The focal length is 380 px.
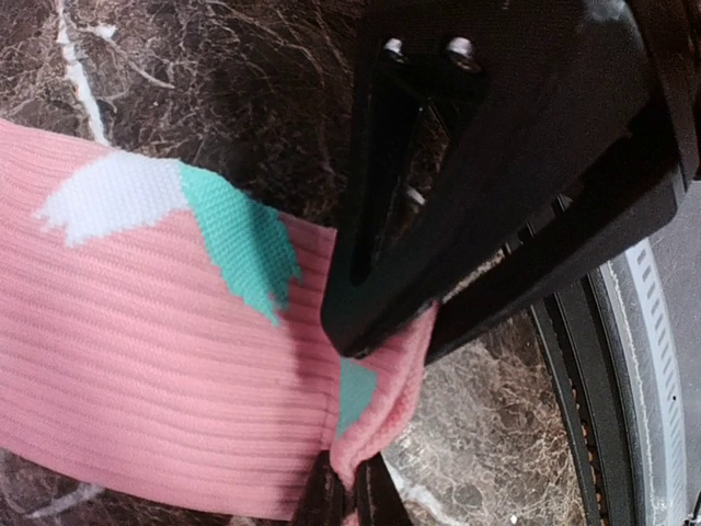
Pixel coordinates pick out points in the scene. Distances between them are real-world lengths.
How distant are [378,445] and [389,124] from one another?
0.073 metres

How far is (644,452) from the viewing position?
152mm

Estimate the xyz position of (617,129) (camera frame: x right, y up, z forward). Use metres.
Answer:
(0.038, 0.019, 0.040)

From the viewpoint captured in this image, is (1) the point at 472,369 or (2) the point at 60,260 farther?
(1) the point at 472,369

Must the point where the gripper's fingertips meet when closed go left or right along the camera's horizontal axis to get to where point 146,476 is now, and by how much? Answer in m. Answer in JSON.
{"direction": "left", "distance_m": 0.050}

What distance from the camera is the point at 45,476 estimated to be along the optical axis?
0.068 meters

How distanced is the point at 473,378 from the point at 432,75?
96 mm

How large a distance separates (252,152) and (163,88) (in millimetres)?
36

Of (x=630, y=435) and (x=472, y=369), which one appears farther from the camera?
(x=630, y=435)

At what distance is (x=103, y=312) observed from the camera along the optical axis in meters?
0.071

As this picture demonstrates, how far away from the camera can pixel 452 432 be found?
0.113 meters

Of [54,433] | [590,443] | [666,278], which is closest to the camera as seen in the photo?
[54,433]

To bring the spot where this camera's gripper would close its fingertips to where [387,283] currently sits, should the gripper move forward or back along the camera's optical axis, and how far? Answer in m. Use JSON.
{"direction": "back", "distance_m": 0.025}

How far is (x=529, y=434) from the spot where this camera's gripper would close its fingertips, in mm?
79

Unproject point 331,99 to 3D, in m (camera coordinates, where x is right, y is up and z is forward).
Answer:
(-0.003, 0.054, 0.116)

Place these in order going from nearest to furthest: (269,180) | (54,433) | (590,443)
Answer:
(54,433) < (269,180) < (590,443)

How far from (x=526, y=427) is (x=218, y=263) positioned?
0.125 meters

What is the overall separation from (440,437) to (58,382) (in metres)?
0.111

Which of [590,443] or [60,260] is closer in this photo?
[60,260]

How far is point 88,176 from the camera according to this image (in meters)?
0.070

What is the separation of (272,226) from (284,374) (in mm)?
36

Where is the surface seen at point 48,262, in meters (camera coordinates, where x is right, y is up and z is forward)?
(-0.065, 0.000, 0.066)

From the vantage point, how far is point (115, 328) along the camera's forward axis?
0.236 feet

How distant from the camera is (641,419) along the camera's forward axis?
0.152 m

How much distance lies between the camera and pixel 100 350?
0.071 m

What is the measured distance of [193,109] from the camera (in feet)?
0.326

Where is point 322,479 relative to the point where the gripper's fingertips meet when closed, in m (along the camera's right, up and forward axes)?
(-0.007, 0.007, -0.018)
